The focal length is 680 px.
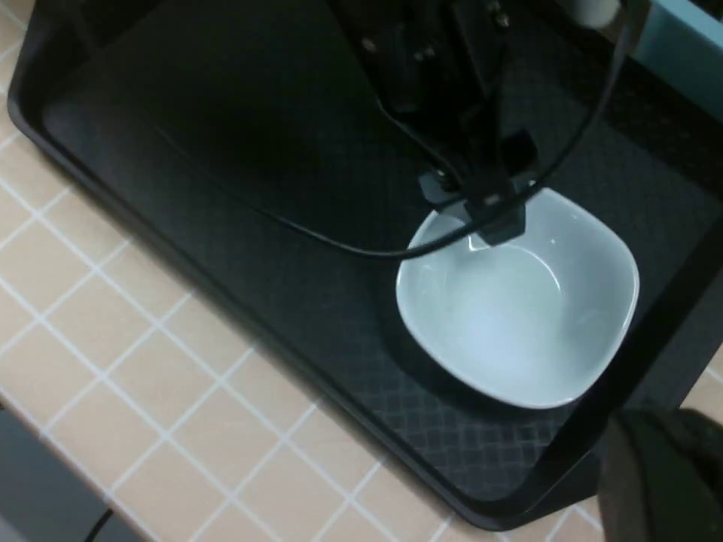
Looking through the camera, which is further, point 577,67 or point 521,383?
point 577,67

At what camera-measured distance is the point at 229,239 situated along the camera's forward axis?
0.407 metres

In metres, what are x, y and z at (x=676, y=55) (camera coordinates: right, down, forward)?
(0.194, -0.133, 0.414)

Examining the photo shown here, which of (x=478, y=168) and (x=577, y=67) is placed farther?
(x=577, y=67)

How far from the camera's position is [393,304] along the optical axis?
0.402m

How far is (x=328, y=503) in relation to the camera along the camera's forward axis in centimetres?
36.7

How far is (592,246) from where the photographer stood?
39.1 cm

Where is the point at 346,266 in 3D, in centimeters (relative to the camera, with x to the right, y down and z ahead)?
(-0.9, -0.3, 40.6)

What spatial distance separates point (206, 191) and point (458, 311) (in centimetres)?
16.6

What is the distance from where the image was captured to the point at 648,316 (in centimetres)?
40.9

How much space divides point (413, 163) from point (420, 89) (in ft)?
0.493

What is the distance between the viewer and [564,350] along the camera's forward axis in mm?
379

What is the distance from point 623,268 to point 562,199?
54 mm

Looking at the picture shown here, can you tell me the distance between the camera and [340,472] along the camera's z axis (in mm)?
373

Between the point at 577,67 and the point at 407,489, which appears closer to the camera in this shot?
the point at 407,489

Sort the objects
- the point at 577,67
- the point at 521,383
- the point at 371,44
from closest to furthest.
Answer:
the point at 371,44 → the point at 521,383 → the point at 577,67

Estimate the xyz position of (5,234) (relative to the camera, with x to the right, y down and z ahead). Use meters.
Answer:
(-0.201, -0.021, 0.404)

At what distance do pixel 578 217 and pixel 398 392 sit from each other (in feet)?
0.481

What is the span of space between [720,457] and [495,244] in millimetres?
284

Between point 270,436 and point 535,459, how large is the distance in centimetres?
14.8

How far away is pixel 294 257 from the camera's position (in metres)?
0.406

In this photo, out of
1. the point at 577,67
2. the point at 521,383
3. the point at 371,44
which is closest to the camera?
the point at 371,44

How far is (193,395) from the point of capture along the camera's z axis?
38.2cm
